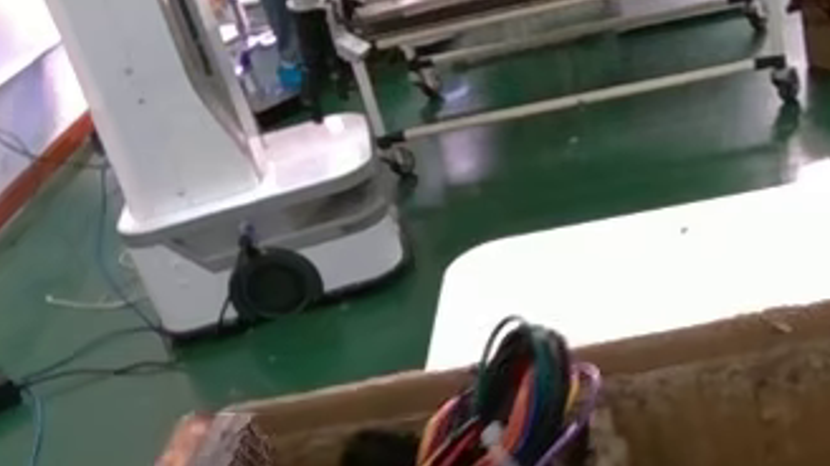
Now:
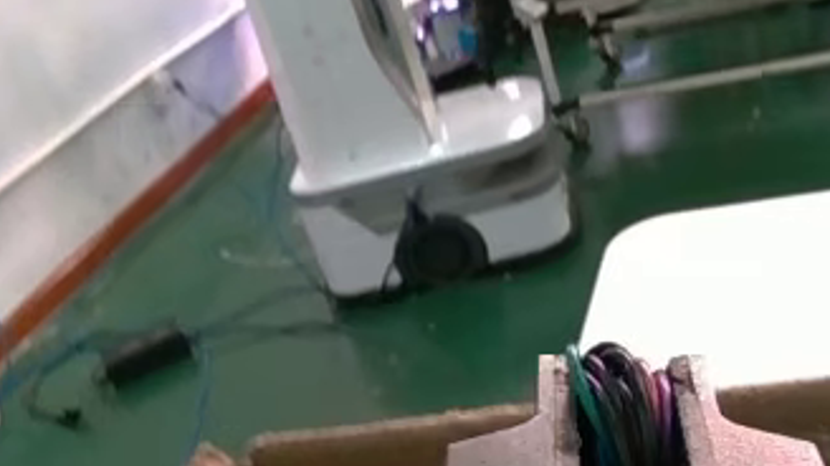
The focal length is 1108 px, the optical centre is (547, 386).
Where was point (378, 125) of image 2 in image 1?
[206, 162]
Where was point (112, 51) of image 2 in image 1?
out of view
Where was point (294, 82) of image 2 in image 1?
[118, 122]
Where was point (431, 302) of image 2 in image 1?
[268, 335]
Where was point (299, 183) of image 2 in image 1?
[127, 223]
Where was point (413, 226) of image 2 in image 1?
[247, 261]
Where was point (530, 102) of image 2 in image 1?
[356, 137]
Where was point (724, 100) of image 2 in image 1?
[543, 129]
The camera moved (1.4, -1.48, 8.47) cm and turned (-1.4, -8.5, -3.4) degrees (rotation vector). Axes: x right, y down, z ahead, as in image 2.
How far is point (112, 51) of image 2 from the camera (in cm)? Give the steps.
In image 1: out of view, so can't triangulate
Depth by eye ≈ 353.9 cm
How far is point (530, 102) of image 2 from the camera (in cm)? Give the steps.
In image 1: (356, 137)
Lens distortion: small
With the camera's turn undone = (356, 137) rotated by (1.4, 8.5, 3.4) degrees = (537, 106)
Shift in x = 537 − 530 = 7 px, too small to triangulate
Depth by eye ≈ 248.7 cm
